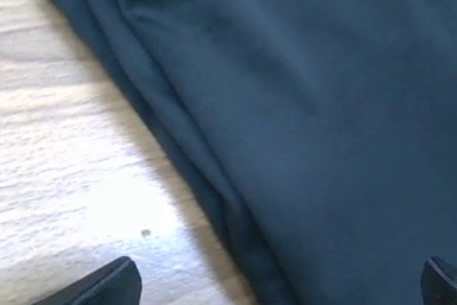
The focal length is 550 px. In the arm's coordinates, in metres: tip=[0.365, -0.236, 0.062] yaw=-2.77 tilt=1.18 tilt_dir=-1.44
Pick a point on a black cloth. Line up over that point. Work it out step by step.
Black cloth: pixel (294, 17)
Where the gripper would land: (216, 283)
Gap right in the image ≈ 0.020 m
Gap up in the image ≈ 0.097 m
Image right, in the arm's axes = (cos(yaw), sin(yaw)) = (cos(-2.77), sin(-2.77)) = (-0.932, -0.363)
Image up, in the arm's axes = (-sin(yaw), cos(yaw)) = (0.363, -0.932)
Move = gap right × image right + gap up × image up = 0.020 × (-0.932, -0.363) + 0.097 × (0.363, -0.932) = (0.017, -0.098) m
New position = tip + move = (0.365, -0.236) + (0.017, -0.098) = (0.382, -0.334) m
Distance to move = √(0.017² + (-0.098)²) = 0.099 m
Lined up already (within 0.02 m)? 0.099 ≥ 0.02, so no
